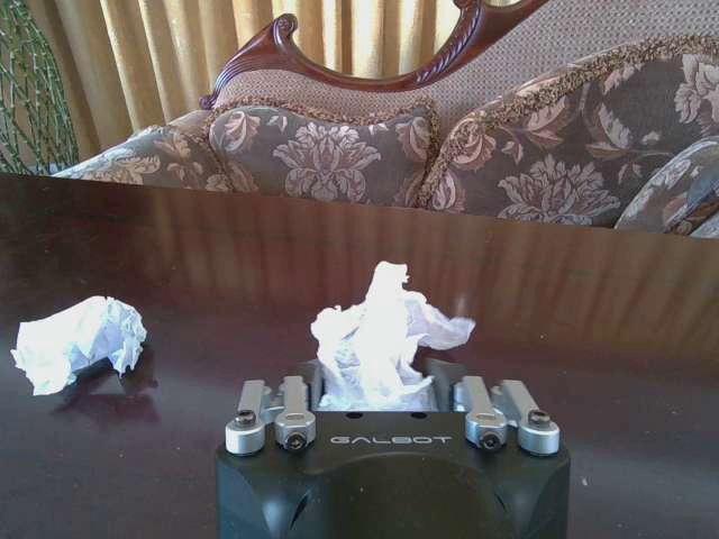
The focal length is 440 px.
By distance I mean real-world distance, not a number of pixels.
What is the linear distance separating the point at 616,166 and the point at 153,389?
48.32 inches

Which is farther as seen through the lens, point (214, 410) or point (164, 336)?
point (164, 336)

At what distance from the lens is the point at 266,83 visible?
1449 mm

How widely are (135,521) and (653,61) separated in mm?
1314

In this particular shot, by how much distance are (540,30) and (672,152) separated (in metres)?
0.500

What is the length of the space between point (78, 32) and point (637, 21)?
231.6 centimetres

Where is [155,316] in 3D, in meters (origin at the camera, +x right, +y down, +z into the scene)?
(-0.118, 0.026, 0.258)

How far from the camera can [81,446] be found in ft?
0.607

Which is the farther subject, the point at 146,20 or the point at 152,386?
the point at 146,20

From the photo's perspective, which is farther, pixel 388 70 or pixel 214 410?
pixel 388 70

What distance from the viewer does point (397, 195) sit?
1.315m

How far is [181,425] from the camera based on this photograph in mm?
194

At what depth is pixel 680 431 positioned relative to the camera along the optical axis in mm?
186

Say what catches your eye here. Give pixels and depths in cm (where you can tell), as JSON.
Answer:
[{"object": "larger crumpled paper scrap", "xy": [378, 347]}, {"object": "small paper scrap", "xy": [79, 340], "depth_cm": 20.4}]

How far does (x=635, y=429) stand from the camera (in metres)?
0.187

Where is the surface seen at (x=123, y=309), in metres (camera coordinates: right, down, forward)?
(-0.115, 0.019, 0.217)

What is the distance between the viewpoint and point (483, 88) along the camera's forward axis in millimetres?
1325

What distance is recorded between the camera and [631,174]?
110.9 centimetres
